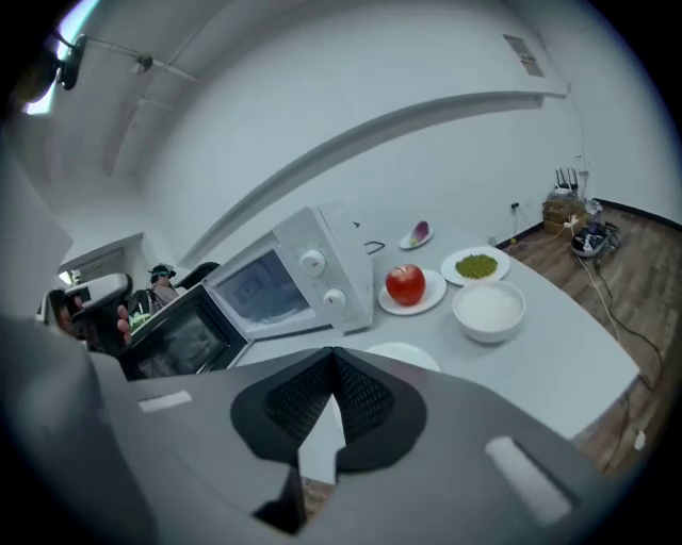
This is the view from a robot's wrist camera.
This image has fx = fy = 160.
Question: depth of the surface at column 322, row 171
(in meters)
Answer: 1.204 m

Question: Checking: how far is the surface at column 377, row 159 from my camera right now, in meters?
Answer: 1.111 m

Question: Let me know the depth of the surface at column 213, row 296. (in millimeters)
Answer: 401 mm

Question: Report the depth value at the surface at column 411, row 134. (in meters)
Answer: 0.987 m

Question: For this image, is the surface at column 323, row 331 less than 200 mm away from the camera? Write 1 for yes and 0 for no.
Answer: 0

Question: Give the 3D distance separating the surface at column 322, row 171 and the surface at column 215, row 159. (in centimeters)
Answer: 100.9 cm

